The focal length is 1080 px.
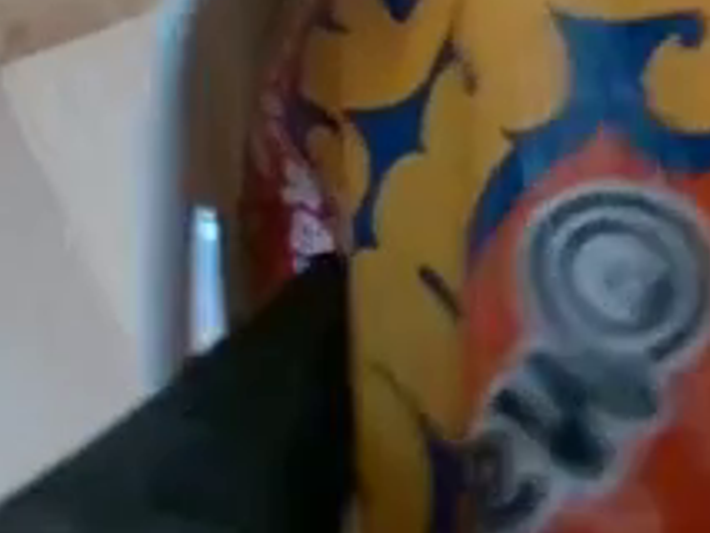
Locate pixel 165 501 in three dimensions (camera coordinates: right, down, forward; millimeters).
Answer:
(-10, 13, 62)

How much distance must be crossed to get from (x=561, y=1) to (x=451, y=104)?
0.012 meters

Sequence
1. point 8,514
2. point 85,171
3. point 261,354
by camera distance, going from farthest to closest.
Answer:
point 85,171 → point 261,354 → point 8,514

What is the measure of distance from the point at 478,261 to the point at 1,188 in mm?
94

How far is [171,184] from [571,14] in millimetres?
81

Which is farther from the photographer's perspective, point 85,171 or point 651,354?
point 85,171

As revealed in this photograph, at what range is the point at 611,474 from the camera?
0.071 m

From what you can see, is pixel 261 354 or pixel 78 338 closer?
pixel 261 354

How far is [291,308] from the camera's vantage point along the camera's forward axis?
9.2 centimetres

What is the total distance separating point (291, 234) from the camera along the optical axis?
110 millimetres

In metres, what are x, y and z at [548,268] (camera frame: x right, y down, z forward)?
(0.013, 0.000, 0.073)

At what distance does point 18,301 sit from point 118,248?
1.6 cm

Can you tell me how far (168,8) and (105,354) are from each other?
0.176 ft

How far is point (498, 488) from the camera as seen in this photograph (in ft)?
0.242

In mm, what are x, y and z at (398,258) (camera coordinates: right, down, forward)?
(4, -1, 88)

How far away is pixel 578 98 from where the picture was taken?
75 millimetres

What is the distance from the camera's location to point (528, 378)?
0.073m

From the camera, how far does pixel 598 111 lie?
0.244 ft

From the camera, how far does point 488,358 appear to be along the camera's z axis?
75 millimetres

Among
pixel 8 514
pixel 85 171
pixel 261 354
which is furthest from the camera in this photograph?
pixel 85 171

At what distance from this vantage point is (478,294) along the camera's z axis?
7.7 centimetres
